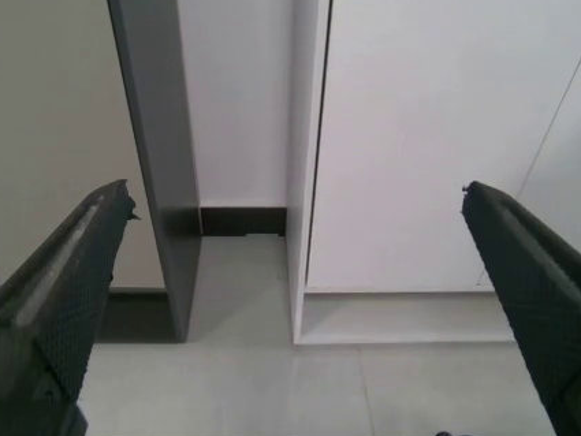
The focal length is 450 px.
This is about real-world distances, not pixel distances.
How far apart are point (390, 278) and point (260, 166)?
30.9 cm

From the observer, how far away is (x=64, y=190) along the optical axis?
19.21 inches

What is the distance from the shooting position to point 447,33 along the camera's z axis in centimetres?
40.4

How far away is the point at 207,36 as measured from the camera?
25.05 inches

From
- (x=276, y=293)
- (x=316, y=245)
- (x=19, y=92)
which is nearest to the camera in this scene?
(x=19, y=92)

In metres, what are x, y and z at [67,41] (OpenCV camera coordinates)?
(-0.198, -0.157, 0.383)

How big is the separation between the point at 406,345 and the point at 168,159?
467 millimetres

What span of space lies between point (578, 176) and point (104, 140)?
1.738 feet

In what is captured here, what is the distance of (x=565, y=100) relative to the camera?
46.0cm

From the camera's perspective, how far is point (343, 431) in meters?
0.612

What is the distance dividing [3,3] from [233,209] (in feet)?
1.744

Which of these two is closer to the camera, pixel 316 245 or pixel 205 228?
pixel 316 245

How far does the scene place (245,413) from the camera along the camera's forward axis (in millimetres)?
619

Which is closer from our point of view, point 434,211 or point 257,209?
point 434,211

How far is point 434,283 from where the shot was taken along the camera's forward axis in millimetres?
631

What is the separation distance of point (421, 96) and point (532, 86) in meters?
0.108

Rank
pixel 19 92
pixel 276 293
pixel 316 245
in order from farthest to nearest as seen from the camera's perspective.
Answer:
pixel 276 293 → pixel 316 245 → pixel 19 92

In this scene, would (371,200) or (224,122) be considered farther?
(224,122)

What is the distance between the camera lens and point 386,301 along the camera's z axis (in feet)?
2.430

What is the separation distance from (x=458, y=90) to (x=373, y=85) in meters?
0.084

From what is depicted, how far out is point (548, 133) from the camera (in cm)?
48.4

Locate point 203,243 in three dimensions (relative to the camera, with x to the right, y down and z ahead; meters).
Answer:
(-0.171, 0.051, 0.866)

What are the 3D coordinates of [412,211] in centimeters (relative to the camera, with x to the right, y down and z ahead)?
(14.4, -0.8, 54.1)
